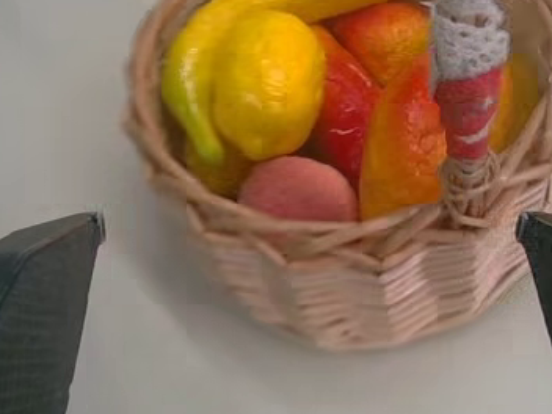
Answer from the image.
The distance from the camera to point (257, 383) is 0.258m.
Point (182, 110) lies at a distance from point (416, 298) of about 0.116m.
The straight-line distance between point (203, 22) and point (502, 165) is 0.140m.
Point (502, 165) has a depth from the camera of 0.185m.
